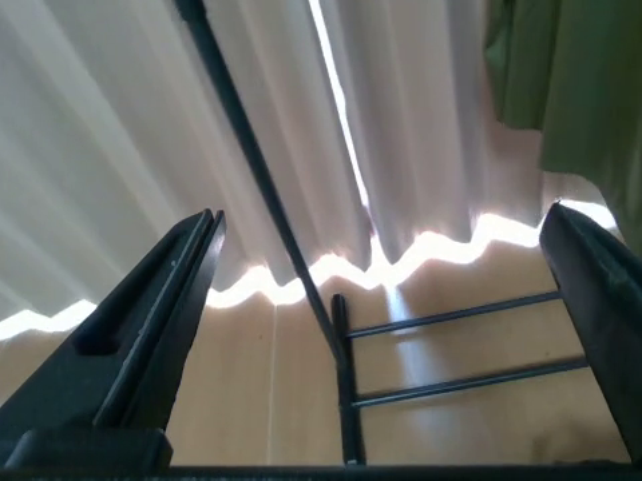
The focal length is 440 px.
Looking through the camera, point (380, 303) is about 98.4 cm away.
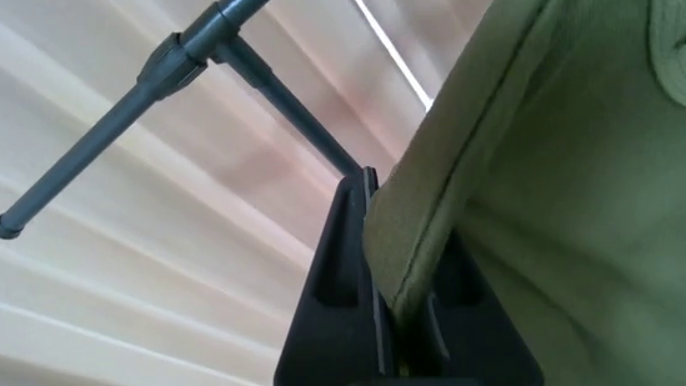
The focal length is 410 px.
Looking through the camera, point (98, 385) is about 100.6 cm away.
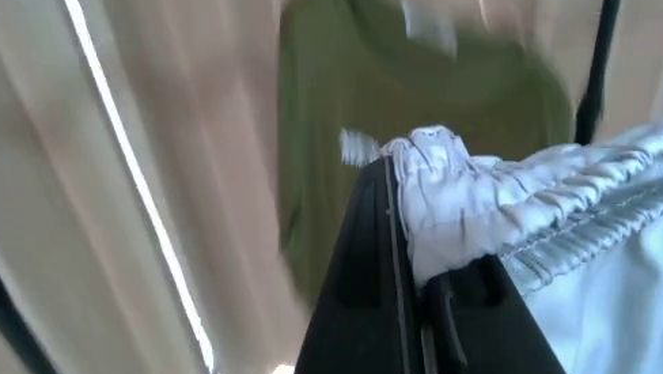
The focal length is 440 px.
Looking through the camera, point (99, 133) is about 61.7 cm away.
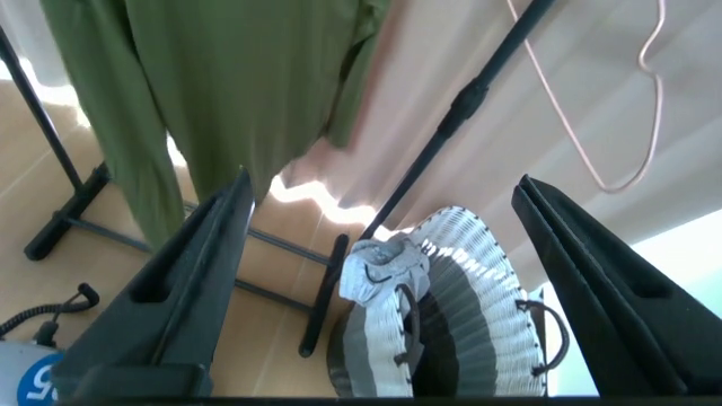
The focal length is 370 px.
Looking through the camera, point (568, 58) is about 66.7 cm away.
